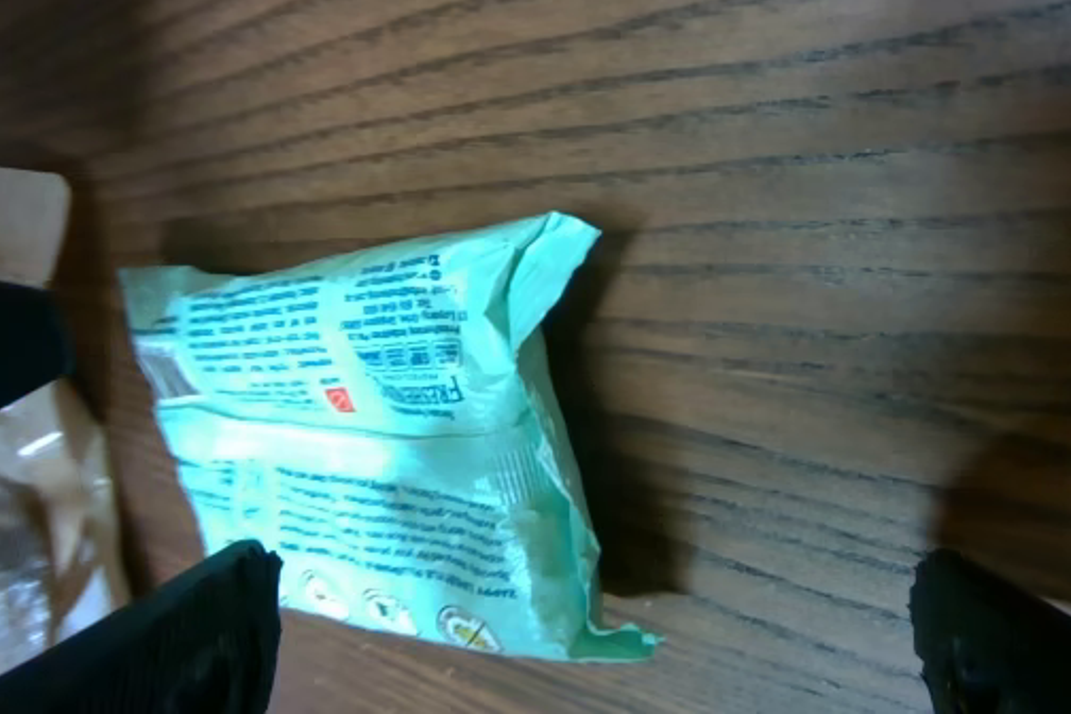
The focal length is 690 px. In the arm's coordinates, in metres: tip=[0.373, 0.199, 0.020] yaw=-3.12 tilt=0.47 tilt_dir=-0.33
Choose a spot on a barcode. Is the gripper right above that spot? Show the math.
Barcode: at (168, 383)
Going straight down, the gripper lands at: (682, 493)
Error right in the picture ≈ -0.107 m
Error up in the picture ≈ 0.008 m
Picture right, in the arm's axes = (cos(yaw), sin(yaw)) = (cos(-3.12), sin(-3.12)) = (-1.000, -0.022)
Picture up, in the arm's axes = (-sin(yaw), cos(yaw)) = (0.022, -1.000)
Move = error right · picture right + error up · picture up = -0.107 · (-1.000, -0.022) + 0.008 · (0.022, -1.000) = (0.107, -0.006) m
Target = tip + move = (0.373, 0.199) + (0.107, -0.006) = (0.480, 0.193) m
Length of the move = √(0.107² + (-0.006)²) = 0.107 m
Lined up (within 0.02 m)? 0.107 ≥ 0.02, so no
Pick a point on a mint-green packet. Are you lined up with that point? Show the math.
Mint-green packet: at (349, 372)
Going straight down, the gripper lands at: (682, 493)
Error right in the picture ≈ -0.049 m
Error up in the picture ≈ 0.021 m
Picture right, in the arm's axes = (cos(yaw), sin(yaw)) = (cos(-3.12), sin(-3.12)) = (-1.000, -0.022)
Picture up, in the arm's axes = (-sin(yaw), cos(yaw)) = (0.022, -1.000)
Move = error right · picture right + error up · picture up = -0.049 · (-1.000, -0.022) + 0.021 · (0.022, -1.000) = (0.049, -0.020) m
Target = tip + move = (0.373, 0.199) + (0.049, -0.020) = (0.422, 0.179) m
Length of the move = √(0.049² + (-0.020)²) = 0.053 m
Lined up (within 0.02 m)? 0.053 ≥ 0.02, so no
